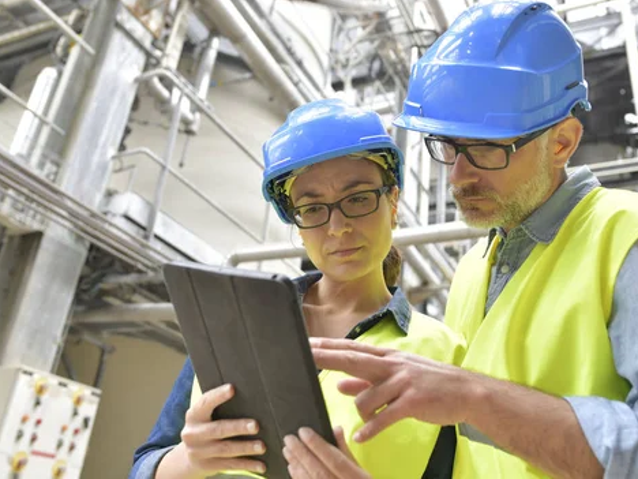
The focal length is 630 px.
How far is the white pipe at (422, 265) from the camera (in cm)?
485.5
